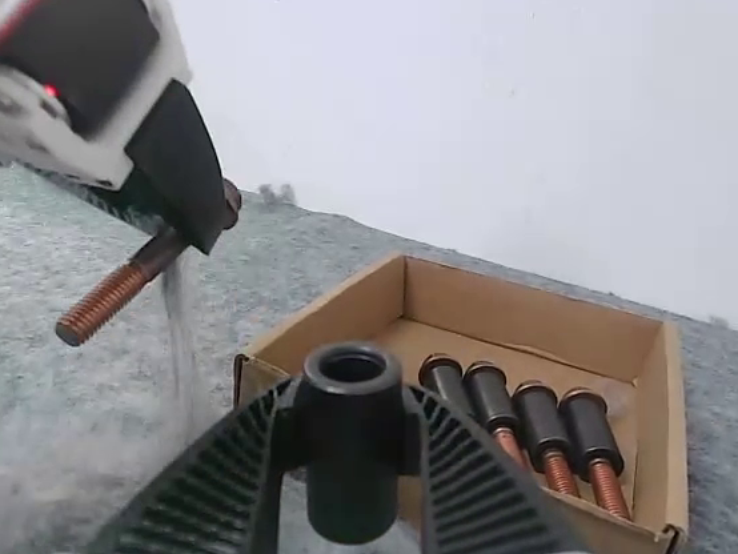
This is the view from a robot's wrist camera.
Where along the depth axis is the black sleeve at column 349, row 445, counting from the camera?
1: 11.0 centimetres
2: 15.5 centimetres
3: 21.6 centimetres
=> 1
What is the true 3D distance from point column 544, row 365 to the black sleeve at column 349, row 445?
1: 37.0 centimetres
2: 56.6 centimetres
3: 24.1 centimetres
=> 3
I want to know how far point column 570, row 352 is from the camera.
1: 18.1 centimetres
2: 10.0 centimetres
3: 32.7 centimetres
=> 3
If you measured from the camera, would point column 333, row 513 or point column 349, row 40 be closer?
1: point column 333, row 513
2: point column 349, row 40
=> 1
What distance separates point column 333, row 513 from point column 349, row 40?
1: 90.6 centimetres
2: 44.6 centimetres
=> 2
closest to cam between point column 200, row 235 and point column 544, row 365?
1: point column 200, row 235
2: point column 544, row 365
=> 1
